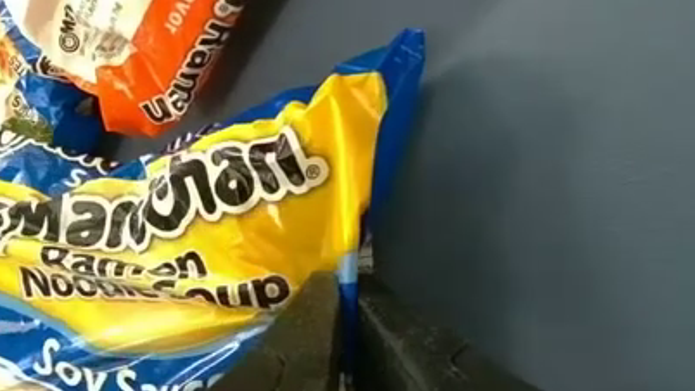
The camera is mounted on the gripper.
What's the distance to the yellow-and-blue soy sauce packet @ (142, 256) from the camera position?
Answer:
0.108 m
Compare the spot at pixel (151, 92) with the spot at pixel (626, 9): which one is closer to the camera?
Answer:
the spot at pixel (626, 9)
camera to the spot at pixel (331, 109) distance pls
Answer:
0.094 m
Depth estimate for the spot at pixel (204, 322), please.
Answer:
0.105 m
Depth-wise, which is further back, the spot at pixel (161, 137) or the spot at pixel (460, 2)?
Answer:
the spot at pixel (161, 137)
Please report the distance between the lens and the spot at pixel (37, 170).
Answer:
0.129 m
